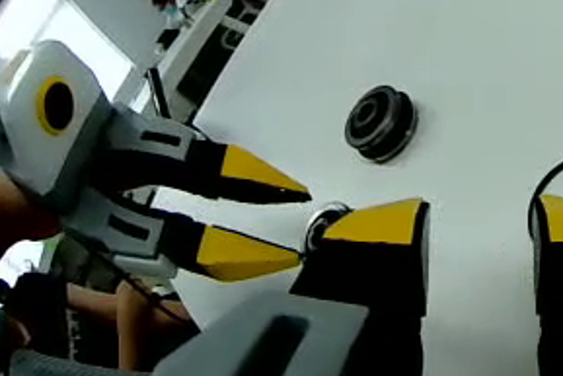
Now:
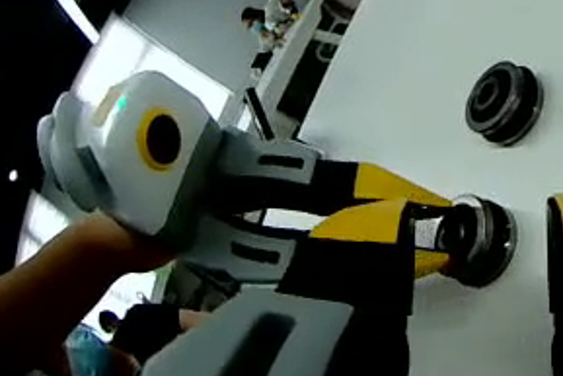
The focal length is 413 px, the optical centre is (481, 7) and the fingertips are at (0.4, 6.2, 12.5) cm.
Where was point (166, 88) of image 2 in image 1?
[66, 58]
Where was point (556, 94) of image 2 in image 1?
[429, 121]
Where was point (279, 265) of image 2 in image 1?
[148, 241]
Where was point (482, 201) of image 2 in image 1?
[350, 209]
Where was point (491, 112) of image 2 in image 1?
[368, 130]
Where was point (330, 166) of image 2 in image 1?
[203, 146]
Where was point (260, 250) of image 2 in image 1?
[133, 225]
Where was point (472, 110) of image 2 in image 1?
[351, 126]
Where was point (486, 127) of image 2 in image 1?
[361, 143]
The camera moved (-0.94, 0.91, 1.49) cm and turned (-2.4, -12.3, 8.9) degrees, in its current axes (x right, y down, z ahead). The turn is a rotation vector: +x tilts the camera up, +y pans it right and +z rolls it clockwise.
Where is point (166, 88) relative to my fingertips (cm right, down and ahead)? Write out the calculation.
In image 1: (66, 58)
Lens distortion: too large to triangulate
Depth by eye ≈ 14.0 cm
Right of the camera ≈ -13.8 cm
Down from the camera ≈ 3.6 cm
Offset = (right, down, depth) - fingertips = (-13.8, 3.6, 14.0) - (0.4, 6.2, 12.5) = (-14.2, -2.6, 1.5) cm
If I closed now, would that point be between the fingertips? no
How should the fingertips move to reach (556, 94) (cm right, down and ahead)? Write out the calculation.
In image 1: (429, 121)
Lens distortion: too large to triangulate
Depth by eye ≈ 20.1 cm
Right of the camera = (x - centre x) * depth / focal length = (556 - 481) * 20.1 / 413 = 3.7 cm
Down from the camera = (y - centre y) * depth / focal length = (94 - 7) * 20.1 / 413 = 4.2 cm
Offset = (right, down, depth) - fingertips = (3.7, 4.2, 20.1) - (0.4, 6.2, 12.5) = (3.3, -2.0, 7.6) cm
If I closed now, would that point be between the fingertips? no
